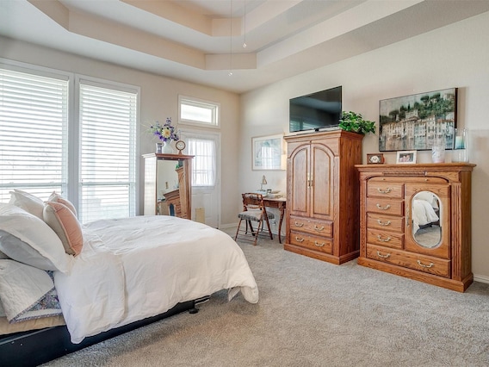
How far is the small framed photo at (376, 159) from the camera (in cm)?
362.3
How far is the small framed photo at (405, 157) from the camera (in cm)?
342.1
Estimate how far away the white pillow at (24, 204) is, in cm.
211.3
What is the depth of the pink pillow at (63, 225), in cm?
190.7
